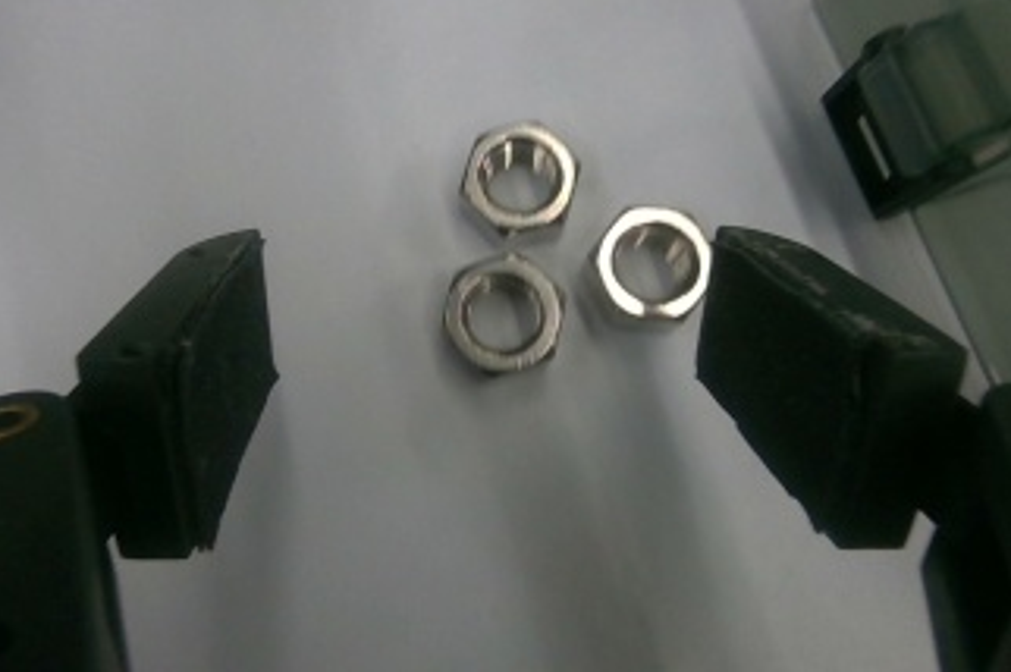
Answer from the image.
Is the shiny metal nut seen at 507,271 small enough across to fit a 5 centimetres opening? Answer: yes
